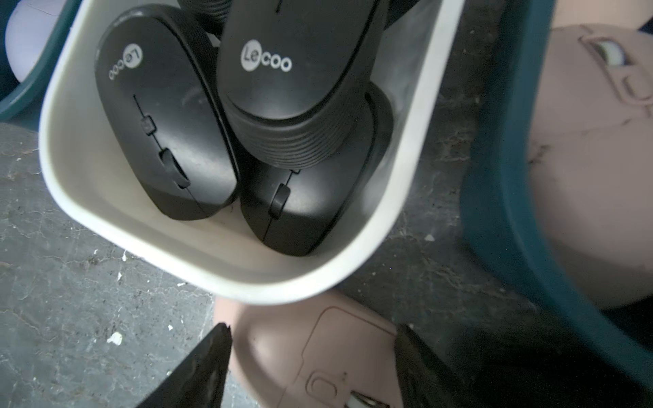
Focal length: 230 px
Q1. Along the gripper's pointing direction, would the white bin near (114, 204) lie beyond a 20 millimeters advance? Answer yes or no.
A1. Yes

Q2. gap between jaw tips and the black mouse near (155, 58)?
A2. 4.9 inches

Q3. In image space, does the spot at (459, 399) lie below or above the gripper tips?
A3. Below

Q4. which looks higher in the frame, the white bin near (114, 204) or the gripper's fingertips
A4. The white bin near (114, 204)

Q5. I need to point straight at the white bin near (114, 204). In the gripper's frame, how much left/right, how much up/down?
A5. Left by 3.7 inches; up by 1.6 inches

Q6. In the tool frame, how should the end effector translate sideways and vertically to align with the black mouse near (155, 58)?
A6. Left by 2.6 inches; up by 3.8 inches

